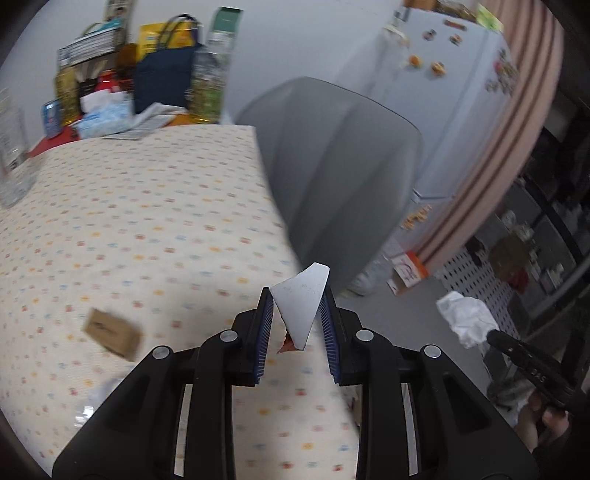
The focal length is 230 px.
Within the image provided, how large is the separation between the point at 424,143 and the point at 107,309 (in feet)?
3.43

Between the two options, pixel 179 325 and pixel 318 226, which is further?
pixel 318 226

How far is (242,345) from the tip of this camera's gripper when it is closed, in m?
0.06

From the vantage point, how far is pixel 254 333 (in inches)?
3.13

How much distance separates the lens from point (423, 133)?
2.480ft

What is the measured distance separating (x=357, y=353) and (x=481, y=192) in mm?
1309

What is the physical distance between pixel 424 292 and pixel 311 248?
1101 millimetres

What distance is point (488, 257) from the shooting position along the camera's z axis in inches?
74.39

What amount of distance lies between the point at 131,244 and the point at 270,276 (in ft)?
0.54

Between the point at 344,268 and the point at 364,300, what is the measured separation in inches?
29.27

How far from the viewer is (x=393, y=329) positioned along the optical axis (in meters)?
1.04

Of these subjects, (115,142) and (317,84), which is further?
(317,84)

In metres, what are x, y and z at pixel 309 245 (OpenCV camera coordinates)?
(0.039, 0.023, 0.607)

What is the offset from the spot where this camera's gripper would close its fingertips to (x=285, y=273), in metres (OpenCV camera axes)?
(-0.010, 0.006, 0.116)

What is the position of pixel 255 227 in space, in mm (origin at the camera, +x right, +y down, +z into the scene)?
(-49, -12, 281)

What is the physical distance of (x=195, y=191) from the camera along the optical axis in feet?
0.97

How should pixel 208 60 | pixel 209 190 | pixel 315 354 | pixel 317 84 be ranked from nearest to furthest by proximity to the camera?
1. pixel 315 354
2. pixel 209 190
3. pixel 208 60
4. pixel 317 84

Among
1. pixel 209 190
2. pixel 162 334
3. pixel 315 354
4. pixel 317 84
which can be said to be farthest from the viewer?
pixel 317 84

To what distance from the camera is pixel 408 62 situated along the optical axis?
2.215 ft

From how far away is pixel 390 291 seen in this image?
3.987 feet

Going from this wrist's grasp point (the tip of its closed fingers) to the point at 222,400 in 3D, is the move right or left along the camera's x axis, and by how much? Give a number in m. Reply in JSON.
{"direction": "left", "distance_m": 0.019}

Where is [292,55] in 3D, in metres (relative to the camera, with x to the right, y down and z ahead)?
(-0.009, -0.757, 0.729)

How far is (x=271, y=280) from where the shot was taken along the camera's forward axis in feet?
0.77

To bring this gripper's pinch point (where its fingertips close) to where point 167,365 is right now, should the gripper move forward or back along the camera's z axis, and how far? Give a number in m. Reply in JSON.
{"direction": "back", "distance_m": 0.074}

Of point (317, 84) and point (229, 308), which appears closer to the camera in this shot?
point (229, 308)

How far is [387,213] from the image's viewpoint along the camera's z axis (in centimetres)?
40.1

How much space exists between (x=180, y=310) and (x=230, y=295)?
52 mm
